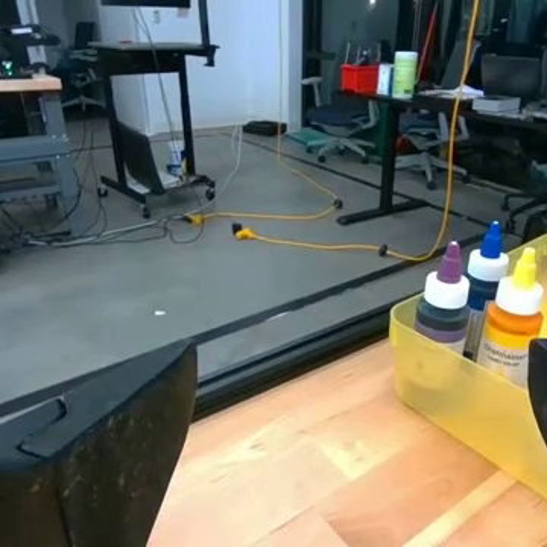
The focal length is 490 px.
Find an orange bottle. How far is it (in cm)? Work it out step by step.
Location: (514, 316)
Endpoints: (488, 307), (541, 321)
Span in the image = sqrt((541 - 488)^2 + (321 - 307)^2) = 55 px
Physical span ≈ 3.2 cm
Depth = focal length * physical span / span in the image = 490 * 3.2 / 55 = 28.5 cm
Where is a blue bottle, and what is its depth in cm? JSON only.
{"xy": [486, 272], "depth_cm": 34.3}
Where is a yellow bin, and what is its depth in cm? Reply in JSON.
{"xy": [476, 404], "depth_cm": 29.7}
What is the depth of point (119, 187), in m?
3.130
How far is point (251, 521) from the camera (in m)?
0.266
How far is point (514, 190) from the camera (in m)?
3.482
